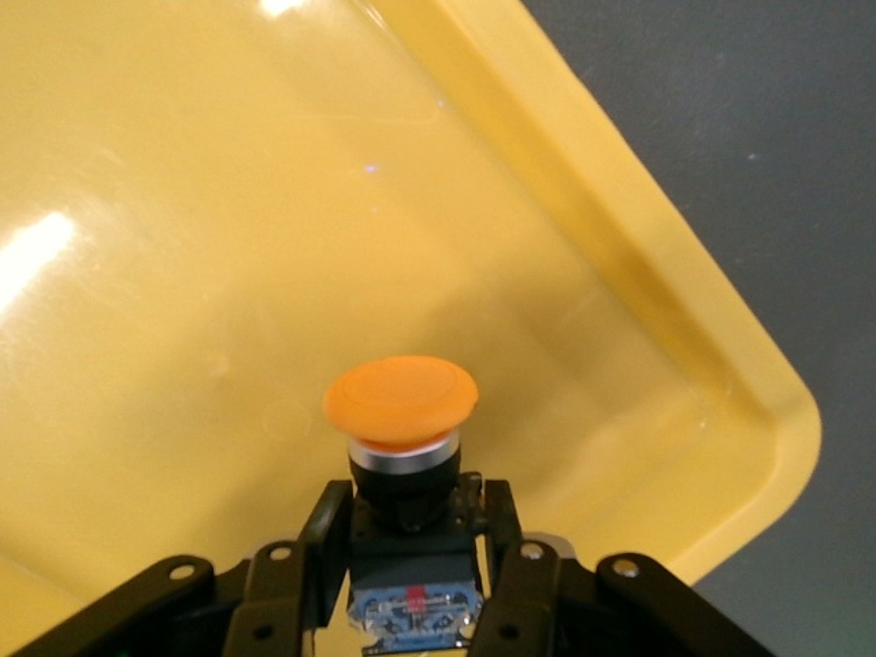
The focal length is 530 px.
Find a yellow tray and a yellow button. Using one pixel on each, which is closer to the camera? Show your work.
Yellow tray: at (266, 197), depth ≈ 15.6 cm
Yellow button: at (400, 403), depth ≈ 13.6 cm
Comparison: 13.6 < 15.6
Closer: yellow button
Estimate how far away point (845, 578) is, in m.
0.233
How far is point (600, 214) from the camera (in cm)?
15.2
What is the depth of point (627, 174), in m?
0.145
